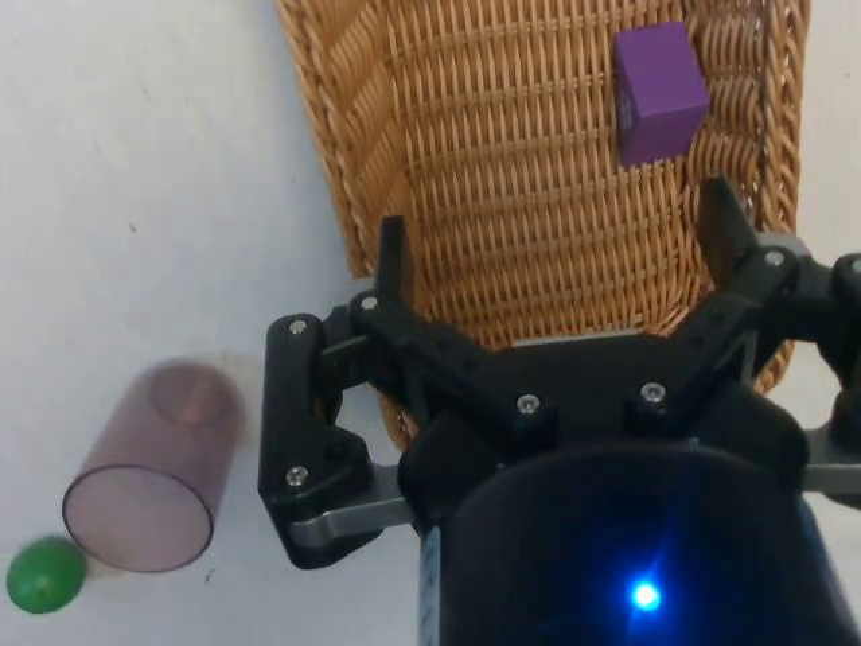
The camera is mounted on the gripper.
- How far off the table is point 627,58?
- 24 millimetres.
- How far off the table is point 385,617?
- 0 millimetres.
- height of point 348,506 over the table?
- 274 millimetres.
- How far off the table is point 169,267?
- 0 millimetres.
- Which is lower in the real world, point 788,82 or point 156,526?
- Point 788,82.
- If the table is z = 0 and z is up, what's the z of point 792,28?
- 60 millimetres.
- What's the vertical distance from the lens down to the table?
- 381 millimetres.
